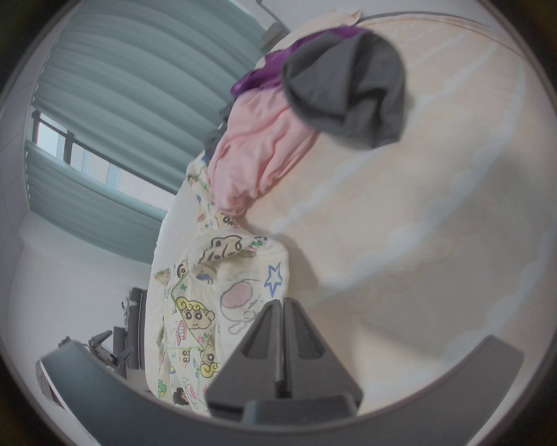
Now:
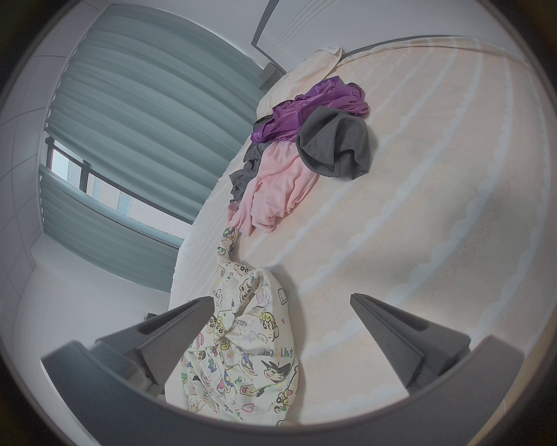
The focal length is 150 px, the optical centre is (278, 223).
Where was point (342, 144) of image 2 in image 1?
[363, 79]
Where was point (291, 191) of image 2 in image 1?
[268, 160]
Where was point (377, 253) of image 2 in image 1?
[407, 302]
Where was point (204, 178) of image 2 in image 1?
[193, 147]
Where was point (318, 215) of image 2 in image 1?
[308, 202]
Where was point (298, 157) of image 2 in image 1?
[286, 108]
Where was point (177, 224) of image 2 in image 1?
[165, 196]
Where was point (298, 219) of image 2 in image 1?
[276, 204]
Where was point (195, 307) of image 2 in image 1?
on the gripper
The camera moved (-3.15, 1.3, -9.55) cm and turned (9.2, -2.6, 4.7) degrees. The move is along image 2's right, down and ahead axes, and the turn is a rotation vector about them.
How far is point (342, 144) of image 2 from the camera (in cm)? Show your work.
Same point in image 1: (363, 79)
Lens distortion: too large to triangulate
Estimated depth ~ 17.8 cm
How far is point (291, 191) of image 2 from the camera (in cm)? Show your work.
Same point in image 1: (268, 160)
Lens distortion: small
Corrected for the turn = (268, 160) rotated by (-9.2, 2.6, -4.7) degrees = (271, 188)
Parallax in x = 271 - 291 = -20 px
Pixels from centre = 271 - 278 = -7 px
Depth = (focal length * move right - pixels from centre * move ahead) / parallax = (150 * (-3.15) - (-7) * (-9.55)) / (-20) = (-472.5 - 66.85) / (-20) = -539.35 / (-20) = 27.0 cm
